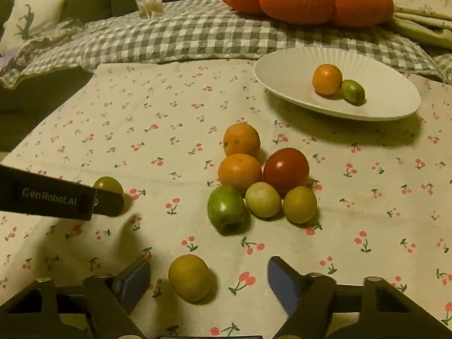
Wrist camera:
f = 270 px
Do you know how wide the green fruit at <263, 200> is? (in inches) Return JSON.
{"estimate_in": 1.1}
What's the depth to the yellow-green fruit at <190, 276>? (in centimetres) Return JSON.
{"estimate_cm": 15.3}
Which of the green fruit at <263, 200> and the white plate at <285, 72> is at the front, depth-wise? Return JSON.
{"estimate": "green fruit"}
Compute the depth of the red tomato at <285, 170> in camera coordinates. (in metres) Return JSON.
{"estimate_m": 0.197}
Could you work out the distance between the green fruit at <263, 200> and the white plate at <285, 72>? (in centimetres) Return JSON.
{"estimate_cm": 22.4}
